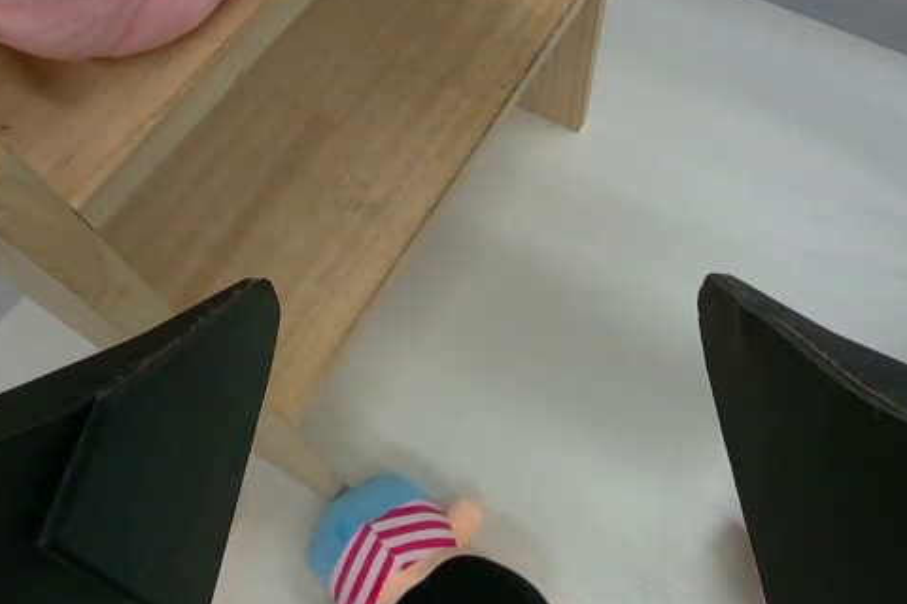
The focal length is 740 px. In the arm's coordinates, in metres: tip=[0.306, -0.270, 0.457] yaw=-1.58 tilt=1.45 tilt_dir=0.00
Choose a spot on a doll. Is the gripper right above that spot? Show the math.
Doll: at (392, 557)
Going straight down, the gripper lands at: (514, 566)
Error right in the picture ≈ -0.075 m
Error up in the picture ≈ -0.004 m
Picture right, in the arm's axes = (cos(yaw), sin(yaw)) = (cos(-1.58), sin(-1.58)) = (-0.009, -1.000)
Picture up, in the arm's axes = (-sin(yaw), cos(yaw)) = (1.000, -0.009)
Move = error right × picture right + error up × picture up = -0.075 × (-0.009, -1.000) + (-0.004) × (1.000, -0.009) = (-0.003, 0.075) m
Target = tip + move = (0.306, -0.270) + (-0.003, 0.075) = (0.303, -0.195) m
Length of the move = √((-0.003)² + 0.075²) = 0.075 m
Lined up (within 0.02 m)? 0.075 ≥ 0.02, so no
